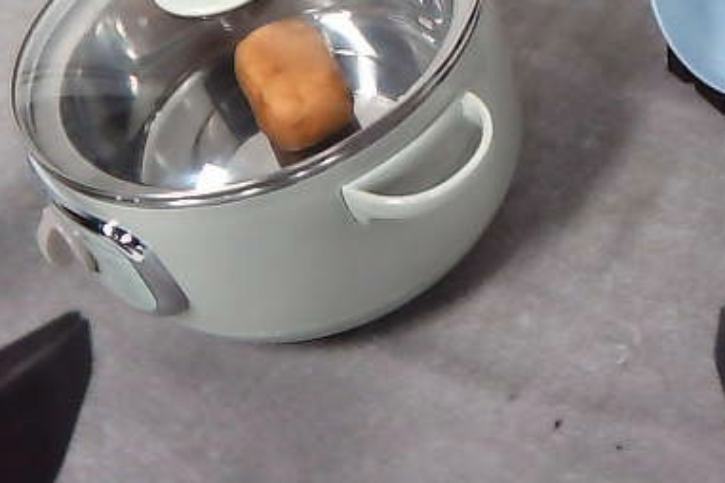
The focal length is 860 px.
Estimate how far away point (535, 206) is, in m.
0.472
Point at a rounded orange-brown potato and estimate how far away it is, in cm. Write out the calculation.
Location: (288, 75)
Edges: (252, 103), (336, 62)
Size in pixels = sqrt((336 - 252)^2 + (103 - 62)^2) = 93 px
Real size ≈ 4.9 cm
Distance from the camera = focal length * real size / size in pixels = 860 * 4.9 / 93 = 45.3 cm
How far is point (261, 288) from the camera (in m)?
0.381
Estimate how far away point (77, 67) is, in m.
0.445
